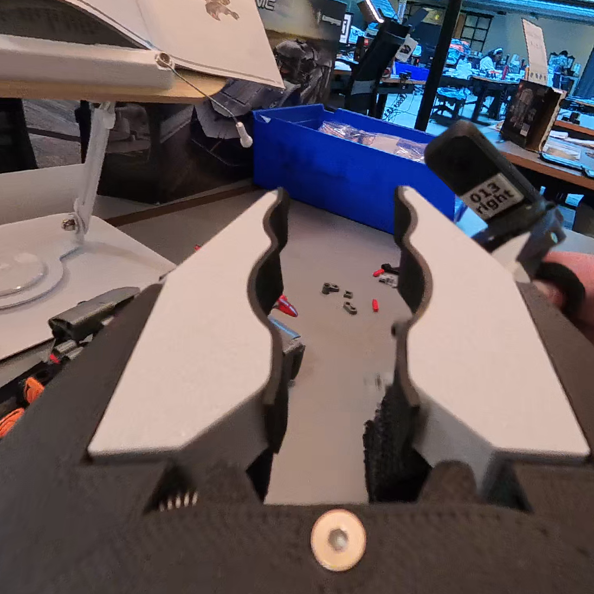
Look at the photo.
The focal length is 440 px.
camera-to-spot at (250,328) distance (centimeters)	8.5
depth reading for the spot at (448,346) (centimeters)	7.8
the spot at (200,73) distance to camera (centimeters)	33.0
